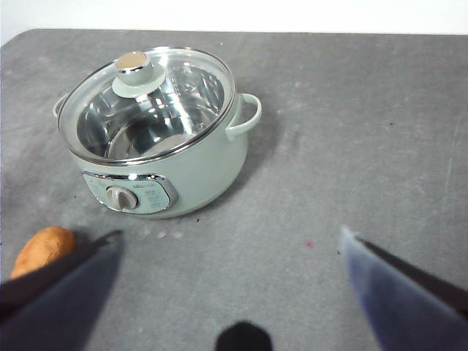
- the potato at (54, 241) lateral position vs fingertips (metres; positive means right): -0.238
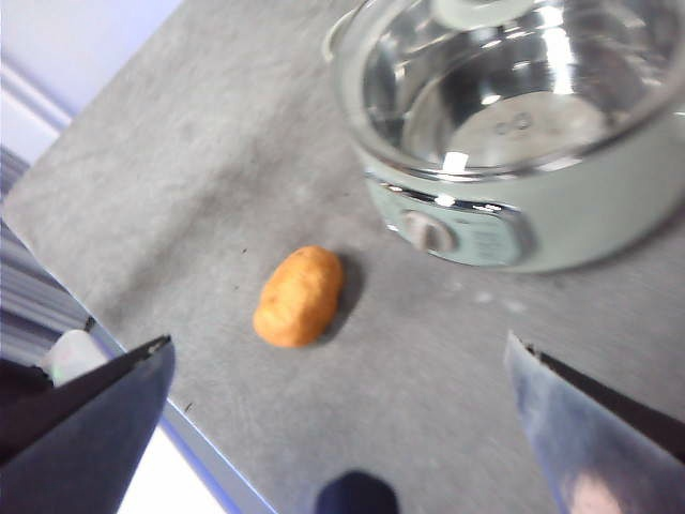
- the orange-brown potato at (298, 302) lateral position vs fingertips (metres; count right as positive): -0.042
